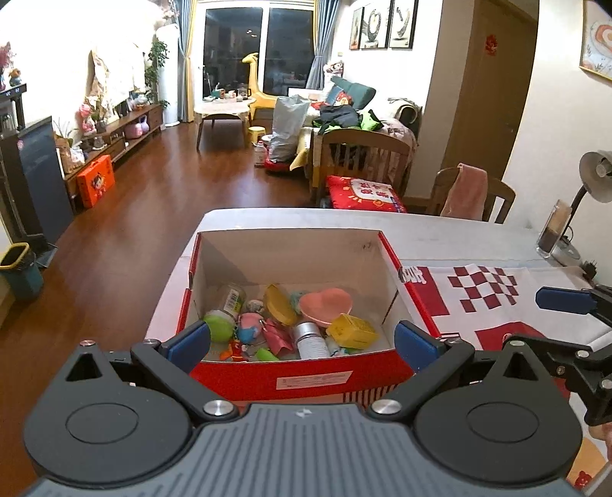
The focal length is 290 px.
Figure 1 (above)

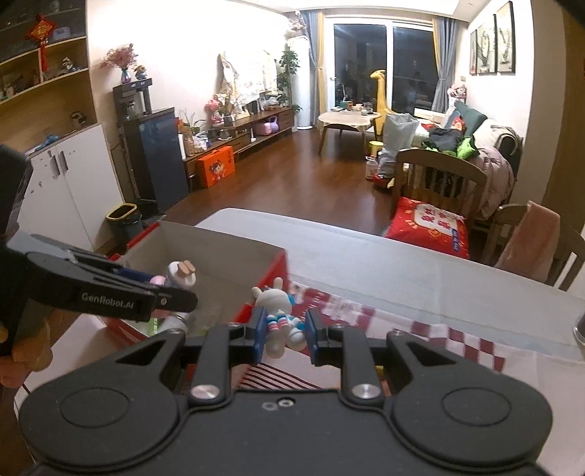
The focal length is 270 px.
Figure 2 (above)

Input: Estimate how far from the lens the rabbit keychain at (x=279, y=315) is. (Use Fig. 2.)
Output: 144 mm
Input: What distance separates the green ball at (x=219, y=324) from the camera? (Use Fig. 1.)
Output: 349 mm
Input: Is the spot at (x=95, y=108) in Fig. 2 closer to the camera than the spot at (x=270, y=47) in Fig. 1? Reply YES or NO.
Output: YES
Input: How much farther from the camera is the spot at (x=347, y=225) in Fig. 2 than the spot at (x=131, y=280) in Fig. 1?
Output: 614 mm
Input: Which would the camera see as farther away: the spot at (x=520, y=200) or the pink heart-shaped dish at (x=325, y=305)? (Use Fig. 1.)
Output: The spot at (x=520, y=200)
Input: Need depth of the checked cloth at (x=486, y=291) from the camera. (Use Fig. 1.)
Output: 491 mm
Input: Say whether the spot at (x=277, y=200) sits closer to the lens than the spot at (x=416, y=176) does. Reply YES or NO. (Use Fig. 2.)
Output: NO
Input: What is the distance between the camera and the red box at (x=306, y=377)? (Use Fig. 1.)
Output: 275 mm
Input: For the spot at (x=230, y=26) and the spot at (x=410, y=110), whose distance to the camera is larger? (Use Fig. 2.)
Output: The spot at (x=410, y=110)
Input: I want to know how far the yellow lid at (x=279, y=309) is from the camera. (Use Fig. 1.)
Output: 385 mm
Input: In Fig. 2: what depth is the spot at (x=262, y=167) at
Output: 3022 mm
